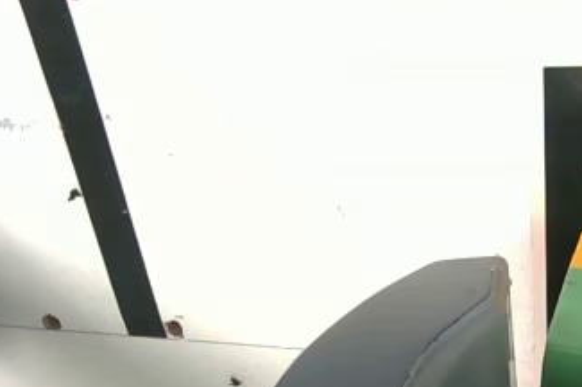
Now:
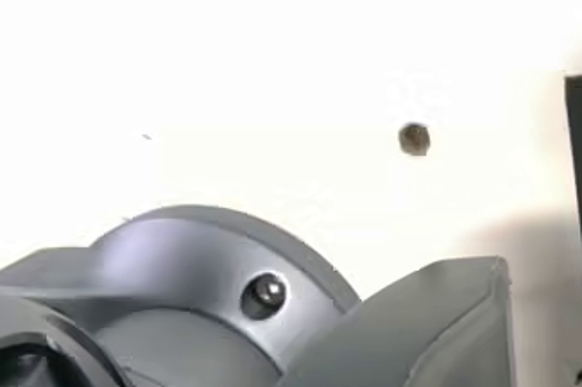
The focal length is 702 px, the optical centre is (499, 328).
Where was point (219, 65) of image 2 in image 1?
out of view
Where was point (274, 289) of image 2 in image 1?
out of view
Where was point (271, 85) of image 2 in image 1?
out of view
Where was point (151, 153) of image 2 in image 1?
out of view
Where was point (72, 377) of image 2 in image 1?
out of view
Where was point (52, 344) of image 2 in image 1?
out of view
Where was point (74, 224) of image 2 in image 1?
out of view
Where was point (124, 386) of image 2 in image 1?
out of view
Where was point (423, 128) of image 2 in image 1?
out of view
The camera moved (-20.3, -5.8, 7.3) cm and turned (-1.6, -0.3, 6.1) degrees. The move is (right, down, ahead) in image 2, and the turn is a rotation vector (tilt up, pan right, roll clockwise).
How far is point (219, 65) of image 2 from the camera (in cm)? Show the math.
Match in image 1: out of view, so can't triangulate
Depth by eye: about 18.3 cm
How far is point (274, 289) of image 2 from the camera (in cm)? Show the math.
Match in image 1: out of view, so can't triangulate
Depth by eye: about 19.9 cm
